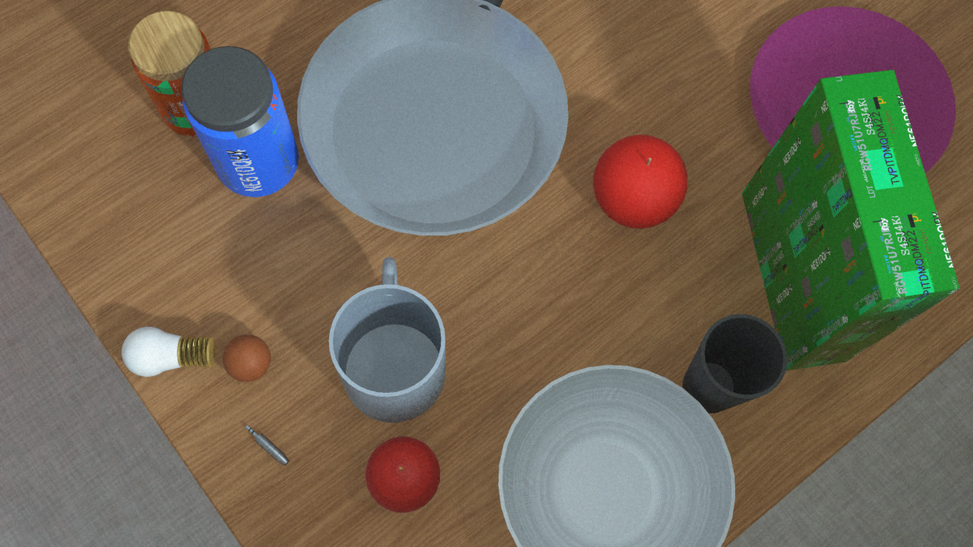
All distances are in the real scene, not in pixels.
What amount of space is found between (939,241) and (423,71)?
486mm

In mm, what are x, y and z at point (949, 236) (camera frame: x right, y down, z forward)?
(422, -34, 959)

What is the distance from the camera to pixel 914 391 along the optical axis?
1674 millimetres

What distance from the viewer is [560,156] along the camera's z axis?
0.971m

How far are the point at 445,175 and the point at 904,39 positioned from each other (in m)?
0.458

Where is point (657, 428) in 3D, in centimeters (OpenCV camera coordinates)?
(14.3, 12.9, 87.5)

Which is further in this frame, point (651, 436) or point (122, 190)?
point (122, 190)

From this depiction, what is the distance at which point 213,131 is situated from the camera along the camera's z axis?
826 millimetres

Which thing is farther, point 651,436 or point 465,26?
point 465,26

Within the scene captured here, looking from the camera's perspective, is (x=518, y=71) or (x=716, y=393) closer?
(x=716, y=393)

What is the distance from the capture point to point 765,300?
0.934 meters

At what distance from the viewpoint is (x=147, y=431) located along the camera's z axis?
1.613 m

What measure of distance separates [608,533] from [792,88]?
0.453m

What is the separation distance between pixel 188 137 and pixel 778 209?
20.78 inches

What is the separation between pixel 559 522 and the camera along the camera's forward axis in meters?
0.862

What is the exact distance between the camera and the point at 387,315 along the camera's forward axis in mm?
883

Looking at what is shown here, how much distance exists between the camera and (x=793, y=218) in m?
0.848
